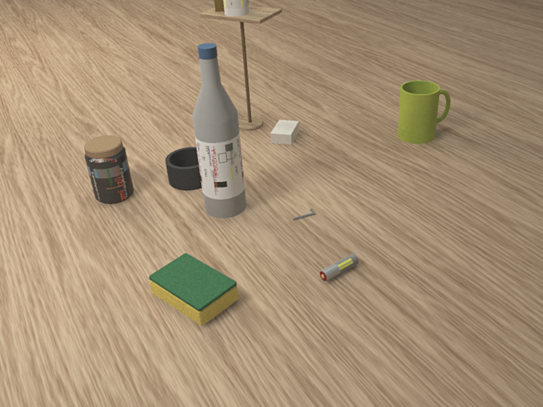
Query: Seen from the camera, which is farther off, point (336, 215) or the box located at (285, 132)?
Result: The box located at (285, 132)
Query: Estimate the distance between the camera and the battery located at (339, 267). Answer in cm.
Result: 90.5 centimeters
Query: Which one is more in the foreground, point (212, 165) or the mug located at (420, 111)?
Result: Point (212, 165)
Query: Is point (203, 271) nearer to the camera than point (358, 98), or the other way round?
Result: Point (203, 271)
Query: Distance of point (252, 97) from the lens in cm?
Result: 152.7 centimeters
